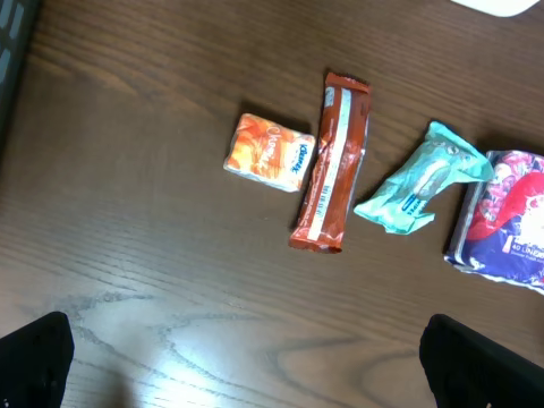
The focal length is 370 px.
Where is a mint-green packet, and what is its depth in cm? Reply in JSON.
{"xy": [447, 162], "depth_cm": 34.4}
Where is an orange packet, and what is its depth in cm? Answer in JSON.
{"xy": [317, 234], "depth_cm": 35.0}
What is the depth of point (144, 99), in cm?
34.8
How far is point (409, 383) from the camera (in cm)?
39.7
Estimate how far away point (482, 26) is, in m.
0.387
